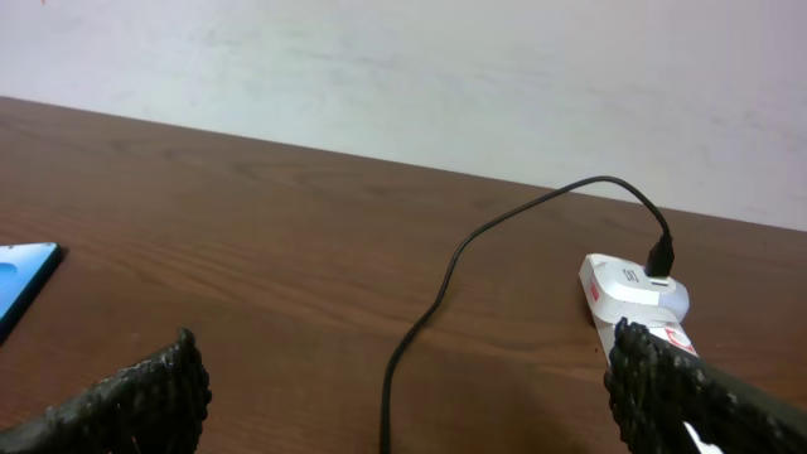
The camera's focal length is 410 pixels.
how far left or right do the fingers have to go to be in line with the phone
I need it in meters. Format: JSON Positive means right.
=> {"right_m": -0.317}
